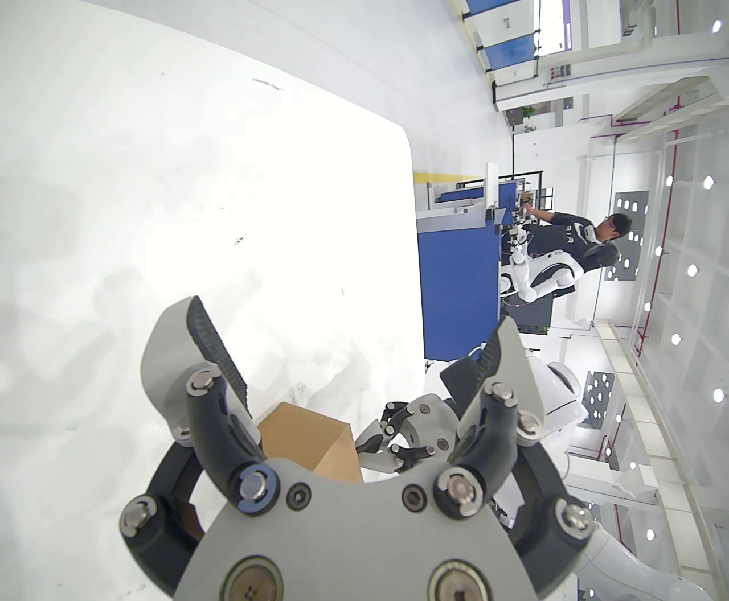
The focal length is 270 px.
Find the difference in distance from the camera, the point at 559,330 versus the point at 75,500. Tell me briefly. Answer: Looks like 610.5 cm.
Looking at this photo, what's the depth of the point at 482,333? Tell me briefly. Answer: Looks like 112.8 cm.
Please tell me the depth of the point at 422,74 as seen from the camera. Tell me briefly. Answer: 239.6 cm, roughly.
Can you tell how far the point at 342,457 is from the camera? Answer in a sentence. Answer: It's roughly 23.0 cm from the lens.
